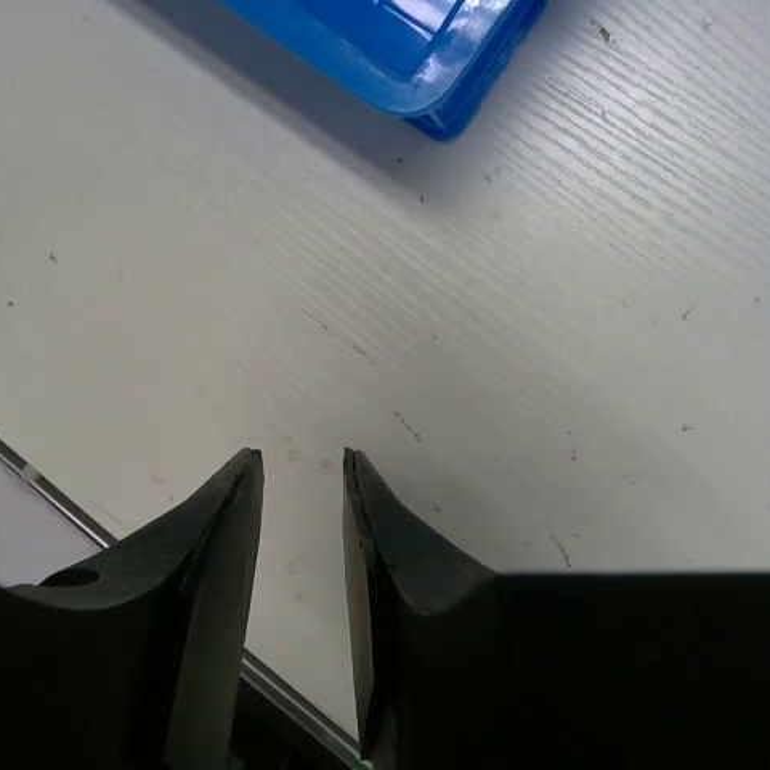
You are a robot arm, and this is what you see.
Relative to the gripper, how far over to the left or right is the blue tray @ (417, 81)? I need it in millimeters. I'd say 27 mm to the right.
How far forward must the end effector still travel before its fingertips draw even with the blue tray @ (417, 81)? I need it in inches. 2.7 in more.
